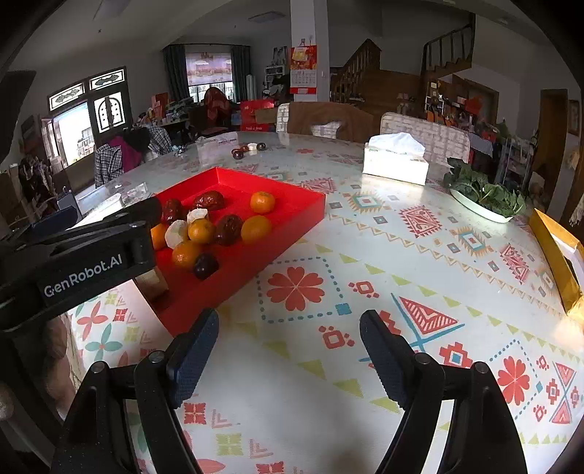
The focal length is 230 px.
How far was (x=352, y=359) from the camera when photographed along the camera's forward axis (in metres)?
0.15

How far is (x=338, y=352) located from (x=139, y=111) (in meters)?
5.61

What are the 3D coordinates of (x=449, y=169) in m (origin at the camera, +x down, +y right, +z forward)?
(-0.249, 0.485, 0.514)

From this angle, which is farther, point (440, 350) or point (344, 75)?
point (344, 75)

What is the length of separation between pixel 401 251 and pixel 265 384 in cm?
20.4

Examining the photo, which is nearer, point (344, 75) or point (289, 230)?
point (289, 230)

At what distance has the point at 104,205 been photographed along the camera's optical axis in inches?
13.40

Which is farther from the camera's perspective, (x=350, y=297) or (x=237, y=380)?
(x=350, y=297)

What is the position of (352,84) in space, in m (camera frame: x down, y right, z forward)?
(-2.862, 1.084, 2.930)

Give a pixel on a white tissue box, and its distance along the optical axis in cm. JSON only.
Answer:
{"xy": [396, 160], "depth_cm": 38.2}

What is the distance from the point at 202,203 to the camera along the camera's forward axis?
30.5cm

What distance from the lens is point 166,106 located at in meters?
3.00

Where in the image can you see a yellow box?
(556, 255)

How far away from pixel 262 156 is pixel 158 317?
0.50 m

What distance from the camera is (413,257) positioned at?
230 mm

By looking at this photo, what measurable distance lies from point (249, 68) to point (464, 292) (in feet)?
24.79

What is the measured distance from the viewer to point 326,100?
2294mm

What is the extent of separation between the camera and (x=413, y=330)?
0.530 ft

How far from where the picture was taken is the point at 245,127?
2561mm
